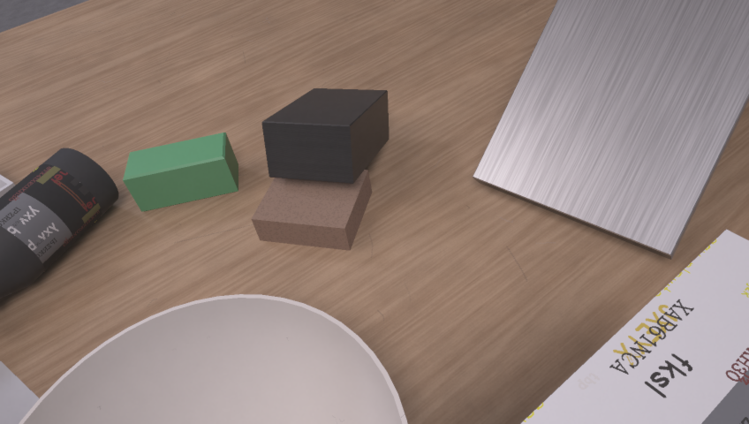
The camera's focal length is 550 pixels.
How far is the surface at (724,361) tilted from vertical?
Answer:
90 deg
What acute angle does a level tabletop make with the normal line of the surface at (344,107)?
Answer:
71 deg
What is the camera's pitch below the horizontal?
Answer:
44 deg
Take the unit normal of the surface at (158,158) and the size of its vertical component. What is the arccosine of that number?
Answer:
0 deg
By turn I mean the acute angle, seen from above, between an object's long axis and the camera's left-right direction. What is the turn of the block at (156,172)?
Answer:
10 deg
